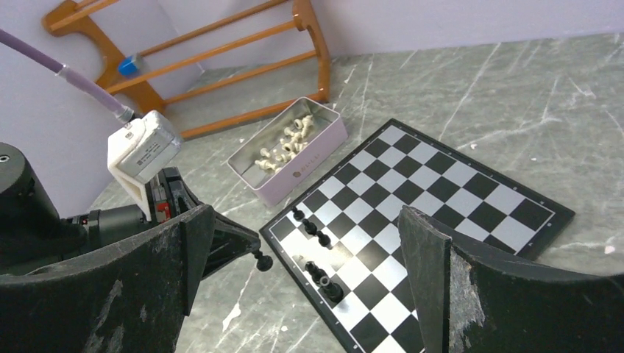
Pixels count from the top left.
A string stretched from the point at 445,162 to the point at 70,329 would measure 0.44m.
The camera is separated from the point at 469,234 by 0.37m.
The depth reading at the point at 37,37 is 0.63m.
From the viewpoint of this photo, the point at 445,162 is 0.44m away.
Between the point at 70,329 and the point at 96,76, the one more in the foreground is the point at 70,329.
